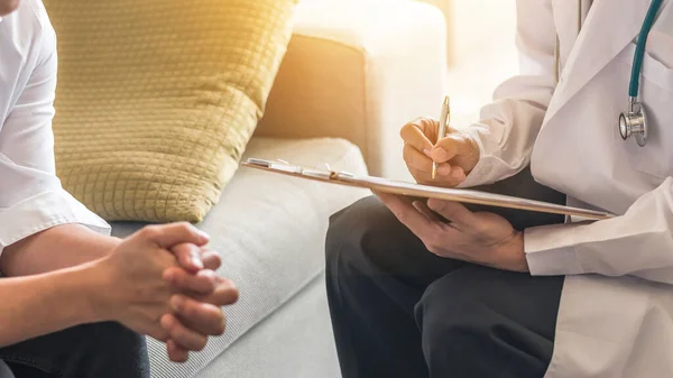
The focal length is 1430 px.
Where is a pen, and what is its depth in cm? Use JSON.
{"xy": [442, 129], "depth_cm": 138.1}
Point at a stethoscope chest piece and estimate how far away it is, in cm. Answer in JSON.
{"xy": [634, 122], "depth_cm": 125.6}
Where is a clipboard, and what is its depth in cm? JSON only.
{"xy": [420, 189], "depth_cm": 120.9}
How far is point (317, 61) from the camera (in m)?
1.818
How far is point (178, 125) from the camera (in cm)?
164.8
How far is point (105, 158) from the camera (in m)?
1.611
